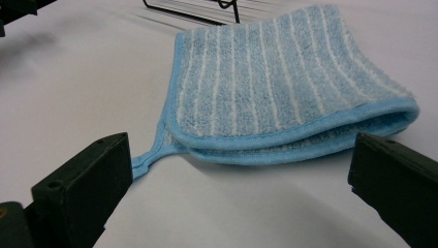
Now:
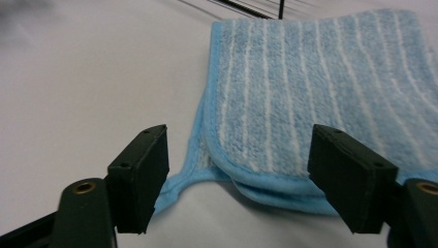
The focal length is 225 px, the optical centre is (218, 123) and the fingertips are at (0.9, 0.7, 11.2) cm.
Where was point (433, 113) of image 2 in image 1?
[341, 78]
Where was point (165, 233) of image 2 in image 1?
[138, 196]
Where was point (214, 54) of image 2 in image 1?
[177, 57]
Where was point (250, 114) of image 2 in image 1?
[201, 97]
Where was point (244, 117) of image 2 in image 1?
[196, 100]
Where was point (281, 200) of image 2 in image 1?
[222, 158]
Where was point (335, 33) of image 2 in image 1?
[273, 29]
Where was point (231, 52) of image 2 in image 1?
[191, 54]
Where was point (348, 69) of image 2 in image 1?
[279, 54]
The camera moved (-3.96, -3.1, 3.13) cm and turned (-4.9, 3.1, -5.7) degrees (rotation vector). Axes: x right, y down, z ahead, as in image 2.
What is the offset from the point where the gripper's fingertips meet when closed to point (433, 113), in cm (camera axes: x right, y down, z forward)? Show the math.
In image 1: (341, 78)
Lens distortion: small
Corrected for the turn = (341, 78) rotated by (4.9, -3.1, 5.7) degrees = (332, 71)
Disparity in x = 332 - 433 = -101 px
Pixels from centre = 332 - 218 = 114 px
Depth = (focal length * move right - pixels from centre * move ahead) / disparity = (225 * (-3.96) - 114 * 3.13) / (-101) = (-891 - 356.82) / (-101) = -1247.82 / (-101) = 12.4 cm
Right of the camera = (x - centre x) * depth / focal length = (433 - 218) * 12.4 / 225 = 11.8 cm
Down from the camera = (y - centre y) * depth / focal length = (113 - 123) * 12.4 / 225 = -0.6 cm
From the fingertips = (right, down, depth) - fingertips = (11.8, -0.6, 12.4) - (0.9, 0.7, 11.2) = (10.9, -1.3, 1.2) cm
Is that point where the fingertips would close? no
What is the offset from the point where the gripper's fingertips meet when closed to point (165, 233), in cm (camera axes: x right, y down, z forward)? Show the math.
In image 1: (138, 196)
Lens distortion: small
Corrected for the turn = (138, 196) rotated by (4.9, -3.1, 5.7) degrees = (120, 168)
Disparity in y = 168 - 233 = -65 px
Pixels from centre = 168 - 123 = 45 px
Depth = (focal length * move down - pixels from centre * move ahead) / disparity = (225 * (-3.1) - 45 * 3.13) / (-65) = (-697.5 - 140.85) / (-65) = -838.35 / (-65) = 12.9 cm
Right of the camera = (x - centre x) * depth / focal length = (165 - 218) * 12.9 / 225 = -3.0 cm
Down from the camera = (y - centre y) * depth / focal length = (233 - 123) * 12.9 / 225 = 6.3 cm
From the fingertips = (right, down, depth) - fingertips = (-3.0, 6.3, 12.9) - (0.9, 0.7, 11.2) = (-3.9, 5.6, 1.7) cm
Is that point where the fingertips would close? no
